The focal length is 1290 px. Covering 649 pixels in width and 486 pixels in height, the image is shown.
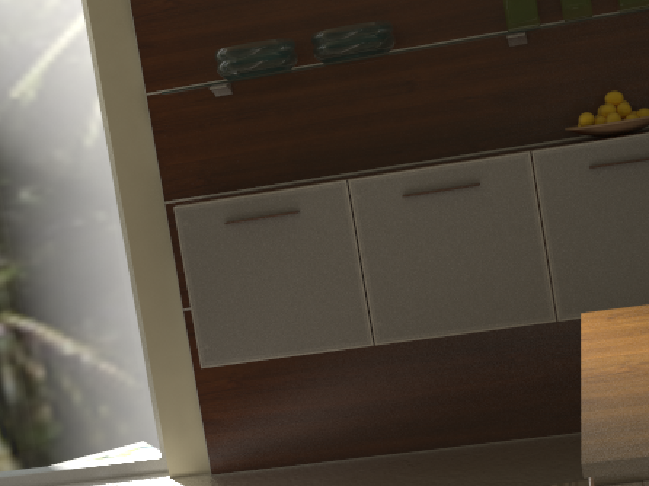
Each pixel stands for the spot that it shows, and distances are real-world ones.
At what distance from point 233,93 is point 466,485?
64.0 inches

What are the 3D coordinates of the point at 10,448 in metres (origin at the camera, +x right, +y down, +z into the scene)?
(-1.25, 0.82, 5.21)

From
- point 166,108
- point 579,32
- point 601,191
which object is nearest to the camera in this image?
point 601,191

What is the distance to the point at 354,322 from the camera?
4.36 metres

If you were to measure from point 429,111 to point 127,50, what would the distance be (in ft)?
3.81

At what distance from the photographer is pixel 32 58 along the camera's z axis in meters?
5.00

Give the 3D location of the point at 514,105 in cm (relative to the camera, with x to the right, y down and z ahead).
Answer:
(67, -48, 451)

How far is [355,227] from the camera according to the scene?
4338 millimetres

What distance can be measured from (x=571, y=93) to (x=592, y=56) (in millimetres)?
150

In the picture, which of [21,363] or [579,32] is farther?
[21,363]

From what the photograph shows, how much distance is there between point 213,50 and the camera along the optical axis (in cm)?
470

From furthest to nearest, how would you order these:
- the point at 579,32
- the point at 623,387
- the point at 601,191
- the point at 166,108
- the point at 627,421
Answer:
the point at 166,108, the point at 579,32, the point at 601,191, the point at 623,387, the point at 627,421

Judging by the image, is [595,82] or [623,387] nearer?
[623,387]

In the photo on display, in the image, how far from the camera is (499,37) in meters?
4.33

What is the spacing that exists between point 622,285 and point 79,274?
2.12 meters

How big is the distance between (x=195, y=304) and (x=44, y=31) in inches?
51.9

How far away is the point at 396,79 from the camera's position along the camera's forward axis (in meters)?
4.58

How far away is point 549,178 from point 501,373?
82cm

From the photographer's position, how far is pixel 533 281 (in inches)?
166

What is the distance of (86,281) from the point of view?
5.07 meters

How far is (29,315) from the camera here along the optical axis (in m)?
5.13

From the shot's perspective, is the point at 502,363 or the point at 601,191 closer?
the point at 601,191

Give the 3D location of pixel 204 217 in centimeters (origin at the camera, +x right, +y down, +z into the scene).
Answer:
(-41, -9, 442)
